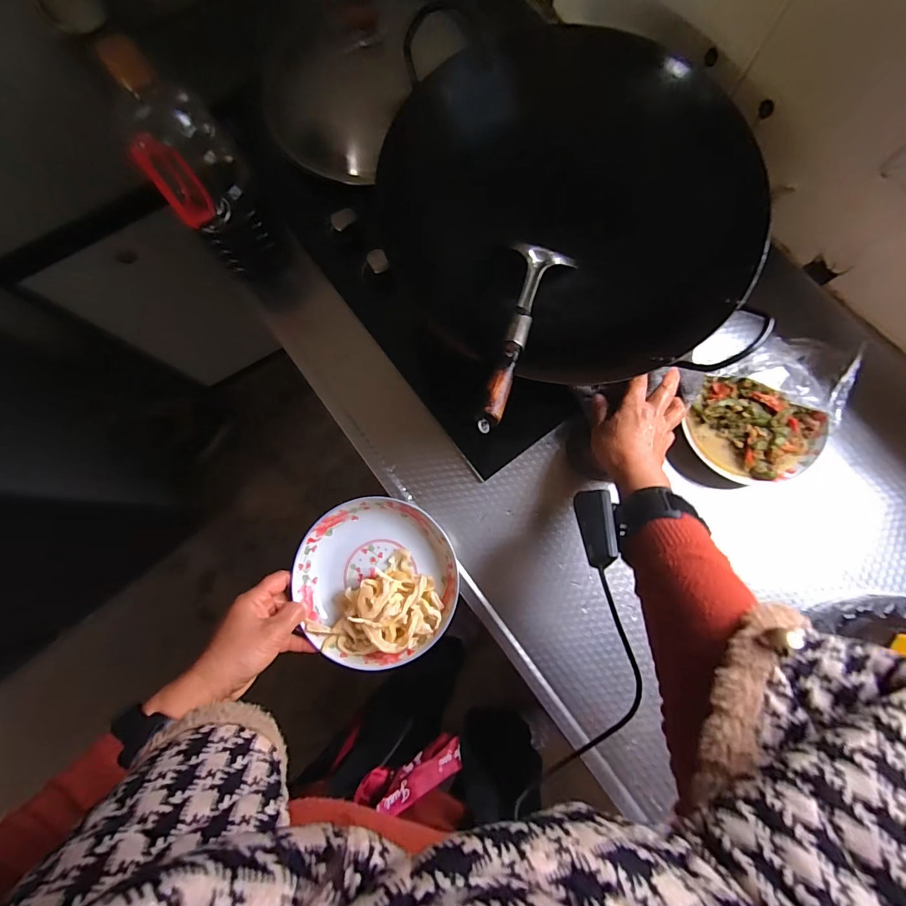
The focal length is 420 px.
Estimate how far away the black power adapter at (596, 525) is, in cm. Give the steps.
Edges: (585, 490), (607, 568)
Real span ~ 7.7 cm
Span in pixels = sqrt((607 - 585)**2 + (568 - 490)**2) = 81 px
Distance from the camera = focal length * real span / span in pixels = 420 * 7.7 / 81 = 39.9 cm
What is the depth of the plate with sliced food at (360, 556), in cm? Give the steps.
Edges: (374, 496), (374, 671)
Real span ~ 18.4 cm
Span in pixels = 671 - 496 = 175 px
Distance from the camera = focal length * real span / span in pixels = 420 * 18.4 / 175 = 44.2 cm
